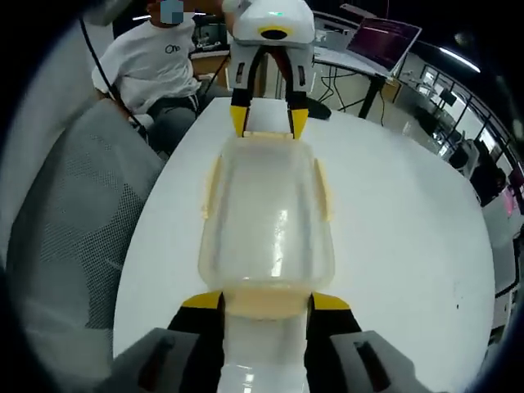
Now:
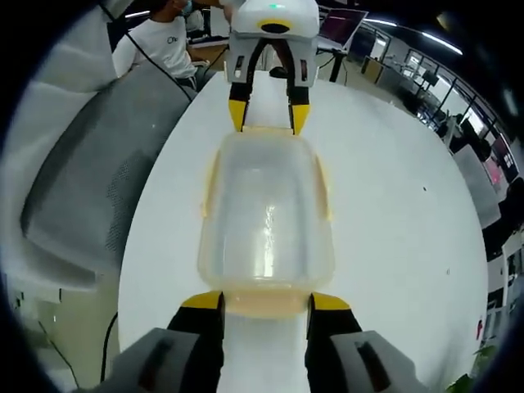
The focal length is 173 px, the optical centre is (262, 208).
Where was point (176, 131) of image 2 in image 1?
[134, 245]
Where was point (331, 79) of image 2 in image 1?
[362, 110]
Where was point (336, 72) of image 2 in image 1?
[370, 102]
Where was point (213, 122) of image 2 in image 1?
[185, 239]
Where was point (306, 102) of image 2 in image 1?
moved
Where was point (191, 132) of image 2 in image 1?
[154, 256]
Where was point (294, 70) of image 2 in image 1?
moved
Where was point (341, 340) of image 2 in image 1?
on the gripper
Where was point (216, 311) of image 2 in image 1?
on the gripper
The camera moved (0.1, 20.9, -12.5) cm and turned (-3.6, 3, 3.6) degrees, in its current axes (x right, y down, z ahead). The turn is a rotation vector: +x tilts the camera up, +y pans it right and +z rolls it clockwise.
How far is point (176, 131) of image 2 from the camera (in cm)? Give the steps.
Match in image 1: (134, 245)
Lens distortion: too large to triangulate
Estimated depth ≈ 30.1 cm
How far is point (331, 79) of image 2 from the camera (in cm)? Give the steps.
Match in image 1: (362, 110)
Lens distortion: too large to triangulate
Estimated depth ≈ 66.8 cm
